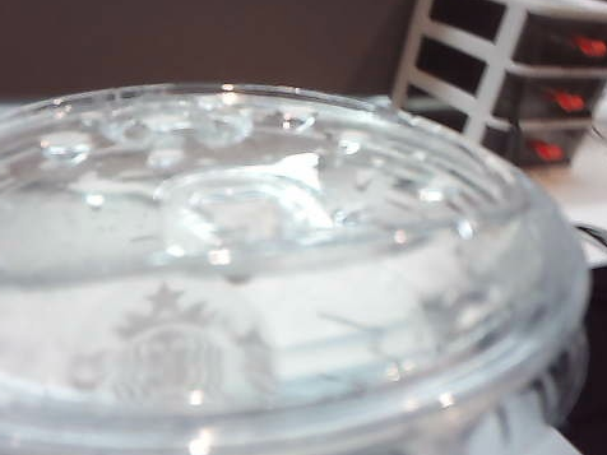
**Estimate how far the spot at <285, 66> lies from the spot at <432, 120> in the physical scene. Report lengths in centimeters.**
15.9

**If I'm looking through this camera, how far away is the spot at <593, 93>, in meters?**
0.553

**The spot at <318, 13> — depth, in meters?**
0.567

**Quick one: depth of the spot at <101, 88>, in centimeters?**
51.5

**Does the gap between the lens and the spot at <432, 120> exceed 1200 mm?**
No

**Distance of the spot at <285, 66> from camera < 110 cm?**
Yes

